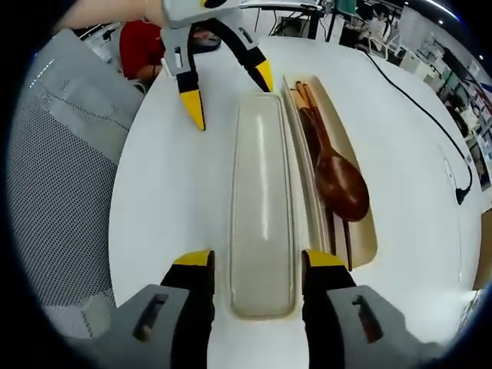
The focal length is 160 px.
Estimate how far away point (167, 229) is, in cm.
13.2
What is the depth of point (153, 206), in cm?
14.1
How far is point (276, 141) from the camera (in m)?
0.165
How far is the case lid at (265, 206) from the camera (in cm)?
13.9
